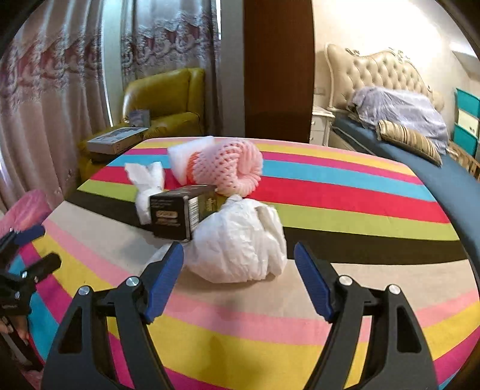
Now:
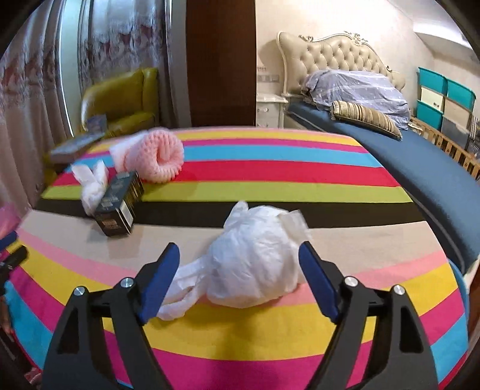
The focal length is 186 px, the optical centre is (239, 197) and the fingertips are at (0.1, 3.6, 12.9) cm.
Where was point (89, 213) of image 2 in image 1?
[144, 222]
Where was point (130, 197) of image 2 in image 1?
[201, 205]
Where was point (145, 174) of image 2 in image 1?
[223, 186]
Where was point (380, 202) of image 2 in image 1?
[436, 240]
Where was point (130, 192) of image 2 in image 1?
[203, 201]
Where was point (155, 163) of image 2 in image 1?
[235, 175]
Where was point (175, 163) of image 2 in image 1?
[252, 177]
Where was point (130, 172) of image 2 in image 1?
[200, 180]
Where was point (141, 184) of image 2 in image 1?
[216, 198]
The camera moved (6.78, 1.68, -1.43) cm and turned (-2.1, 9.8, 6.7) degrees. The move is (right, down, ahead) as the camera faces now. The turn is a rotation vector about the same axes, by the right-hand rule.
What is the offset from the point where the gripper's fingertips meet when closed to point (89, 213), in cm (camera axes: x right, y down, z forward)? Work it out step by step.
Match in image 1: (144, 222)
Lens distortion: too large to triangulate
Depth: about 19.9 cm
Right of the camera: about -21.4 cm
Down from the camera: about 2.4 cm
From the fingertips = (right, down, depth) - fingertips = (-21.4, 2.4, 19.9) - (0.1, 3.6, 12.9) = (-21.5, -1.2, 7.0) cm
Between the fingers? no
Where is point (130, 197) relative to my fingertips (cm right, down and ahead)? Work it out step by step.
Match in image 1: (201, 205)
Lens distortion: too large to triangulate
Depth: about 19.6 cm
Right of the camera: about -13.2 cm
Down from the camera: about 0.0 cm
From the fingertips = (right, down, depth) - fingertips = (-13.2, 0.0, 19.6) - (0.1, 3.6, 12.9) = (-13.3, -3.6, 6.7) cm
Between the fingers? no
